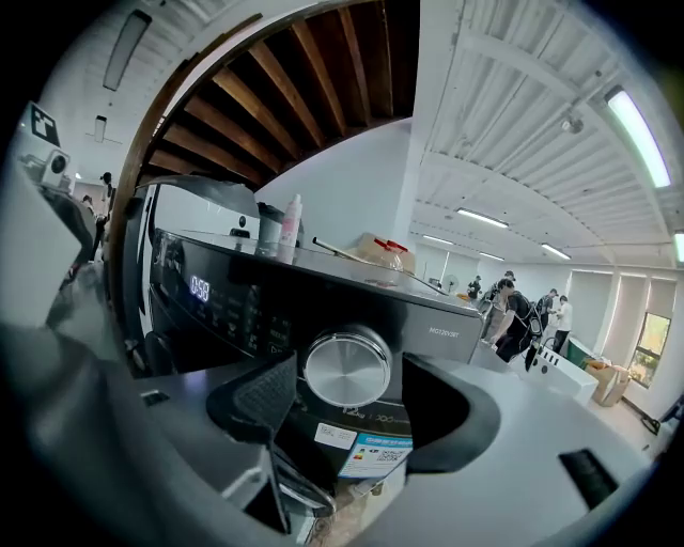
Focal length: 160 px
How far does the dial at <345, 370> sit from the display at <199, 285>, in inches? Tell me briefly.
7.1 inches or so.

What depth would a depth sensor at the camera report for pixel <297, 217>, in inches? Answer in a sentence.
The camera is 24.6 inches from pixel <297, 217>.

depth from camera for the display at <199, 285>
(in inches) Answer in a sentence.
It's about 5.8 inches away.

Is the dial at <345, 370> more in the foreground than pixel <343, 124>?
yes

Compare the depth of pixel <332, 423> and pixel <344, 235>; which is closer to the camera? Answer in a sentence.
Pixel <332, 423> sits closer.

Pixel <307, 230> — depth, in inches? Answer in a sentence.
It's roughly 65.6 inches from the lens.

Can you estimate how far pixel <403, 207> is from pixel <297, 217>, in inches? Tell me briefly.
57.4 inches or so.

